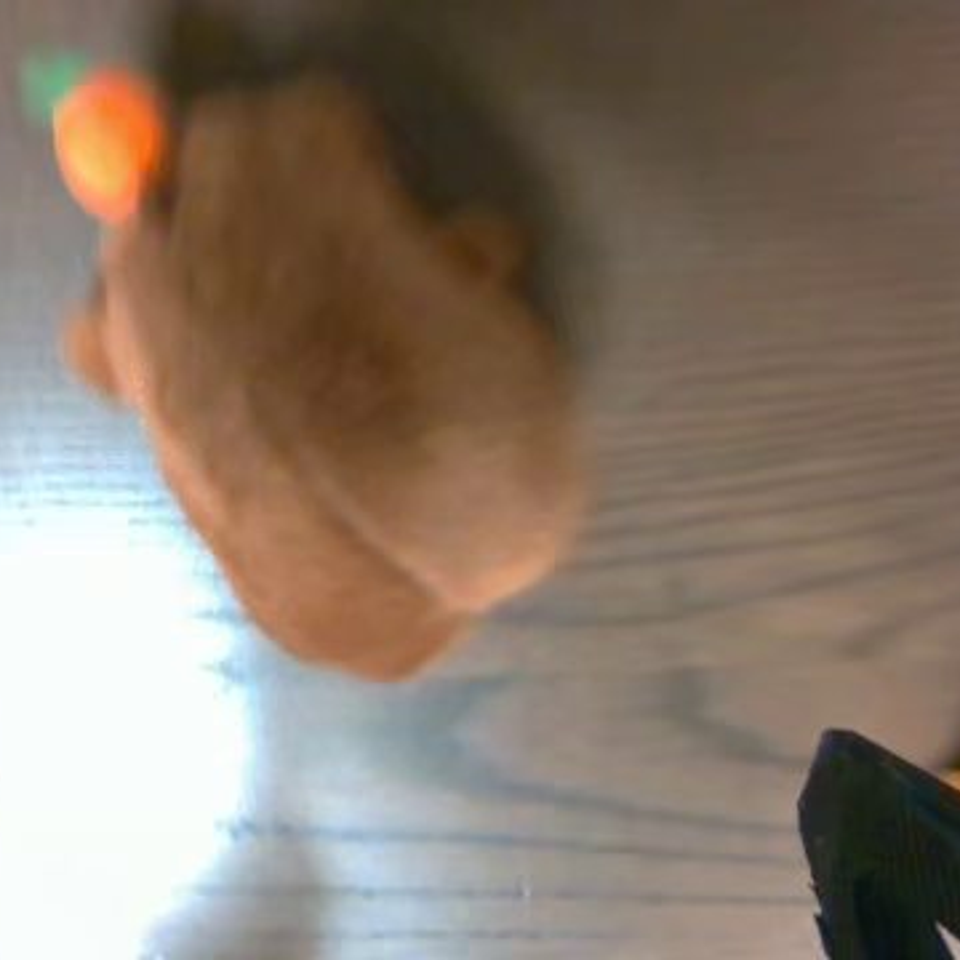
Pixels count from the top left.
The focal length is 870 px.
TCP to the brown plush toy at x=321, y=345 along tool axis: 6.2 cm
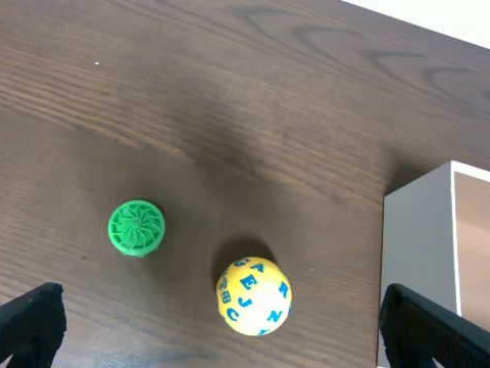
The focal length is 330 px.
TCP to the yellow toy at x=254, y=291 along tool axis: 13.0 cm
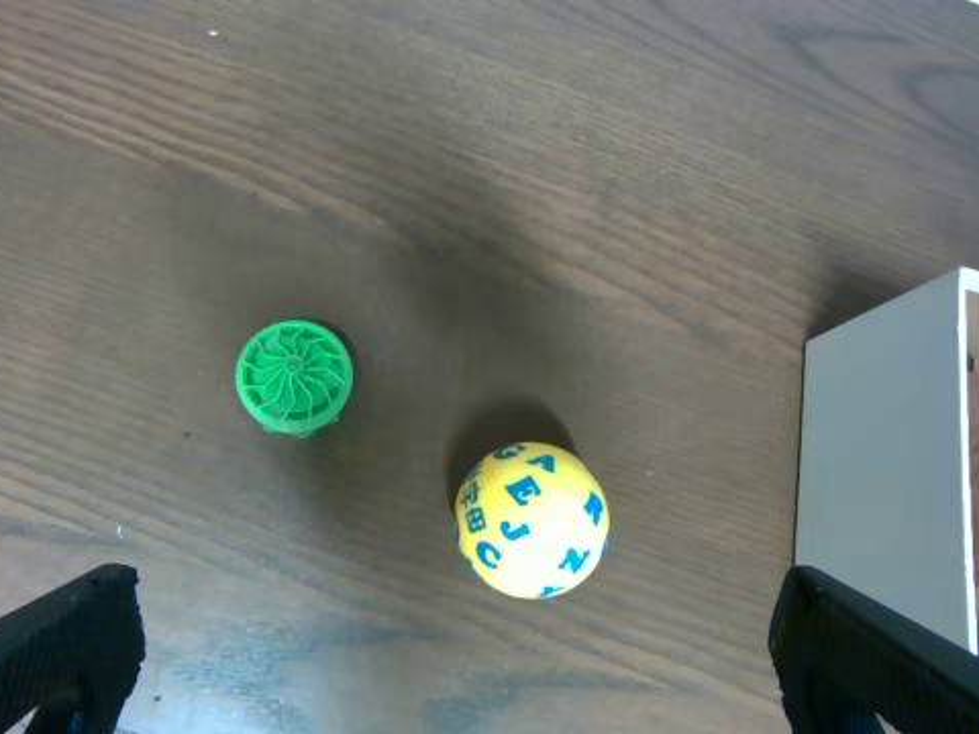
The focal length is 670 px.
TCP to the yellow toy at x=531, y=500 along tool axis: 14.1 cm
